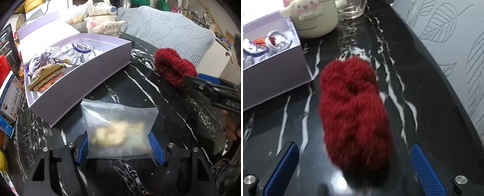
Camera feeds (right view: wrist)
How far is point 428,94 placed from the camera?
0.20 m

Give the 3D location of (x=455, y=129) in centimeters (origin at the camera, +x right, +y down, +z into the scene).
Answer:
(9.8, 3.4, 16.8)

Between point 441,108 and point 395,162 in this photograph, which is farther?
point 441,108

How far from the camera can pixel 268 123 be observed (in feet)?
0.63

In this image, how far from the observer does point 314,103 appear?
0.21 metres

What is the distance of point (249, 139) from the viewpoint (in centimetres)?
17.7

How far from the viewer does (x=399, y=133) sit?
0.564 ft

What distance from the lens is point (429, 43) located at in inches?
15.29

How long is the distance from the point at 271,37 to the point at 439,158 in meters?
0.33

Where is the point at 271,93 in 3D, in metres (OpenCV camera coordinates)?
(-0.124, -0.006, 0.215)

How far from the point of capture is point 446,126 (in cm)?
17.2

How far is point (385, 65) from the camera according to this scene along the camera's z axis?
24.8cm

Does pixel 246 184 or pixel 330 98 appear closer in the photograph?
pixel 246 184

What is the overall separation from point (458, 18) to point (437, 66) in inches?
6.44

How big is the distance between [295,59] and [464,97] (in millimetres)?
296

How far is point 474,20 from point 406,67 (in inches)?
7.46

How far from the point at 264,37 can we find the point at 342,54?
223 millimetres

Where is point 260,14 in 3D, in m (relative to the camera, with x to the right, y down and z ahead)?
(-0.235, -0.191, 0.319)

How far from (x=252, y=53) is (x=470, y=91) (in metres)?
0.38

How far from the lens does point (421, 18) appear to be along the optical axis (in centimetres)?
41.3

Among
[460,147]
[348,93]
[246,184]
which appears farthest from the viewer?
[460,147]

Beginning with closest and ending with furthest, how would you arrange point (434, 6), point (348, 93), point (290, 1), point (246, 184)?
point (246, 184) → point (348, 93) → point (290, 1) → point (434, 6)
